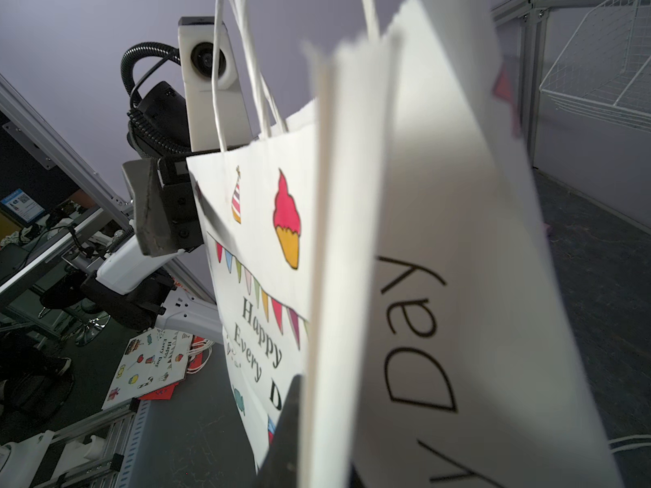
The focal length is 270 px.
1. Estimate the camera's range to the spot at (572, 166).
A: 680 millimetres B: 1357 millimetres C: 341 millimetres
A: 680 millimetres
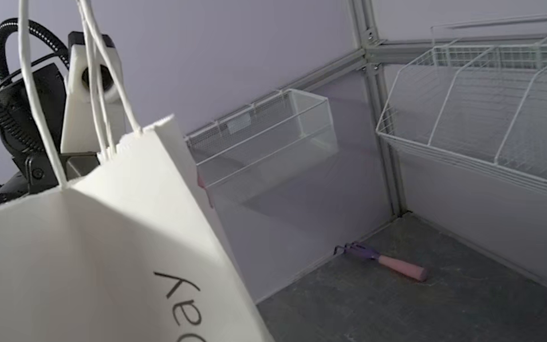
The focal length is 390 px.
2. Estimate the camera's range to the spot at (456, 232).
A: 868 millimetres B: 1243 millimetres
A: 868 millimetres
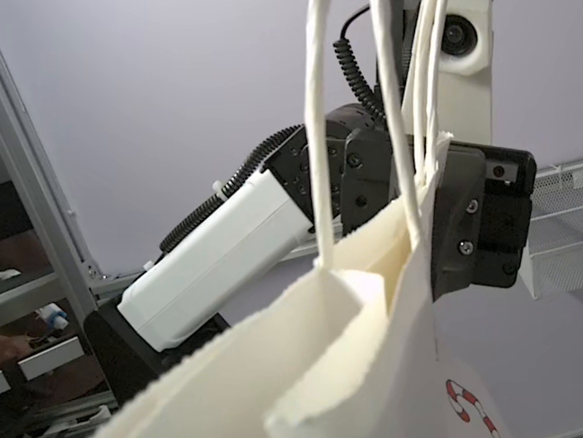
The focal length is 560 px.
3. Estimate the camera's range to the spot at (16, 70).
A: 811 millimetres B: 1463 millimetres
A: 811 millimetres
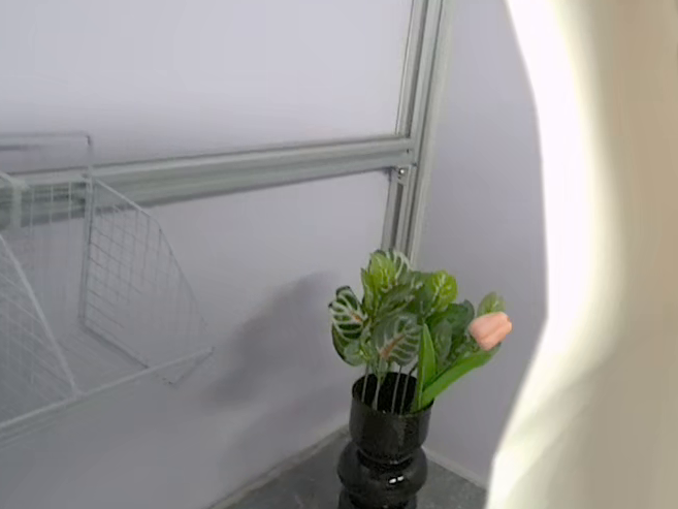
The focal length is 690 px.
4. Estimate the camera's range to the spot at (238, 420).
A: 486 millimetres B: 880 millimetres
B: 880 millimetres
